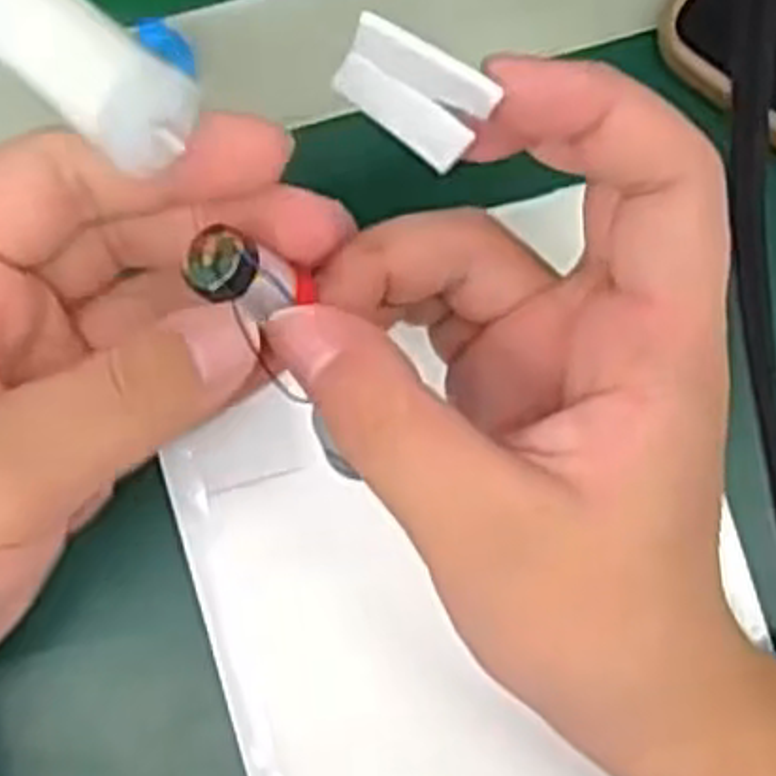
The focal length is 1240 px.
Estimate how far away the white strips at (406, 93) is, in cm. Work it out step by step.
Opposite edges: (349, 45), (488, 121)
Actual size ≈ 3.1 cm
Apparent size = √((488 - 349)² + (121 - 45)²) = 158 px
Depth = focal length × actual size / apparent size = 1240 × 3.1 / 158 = 24.3 cm
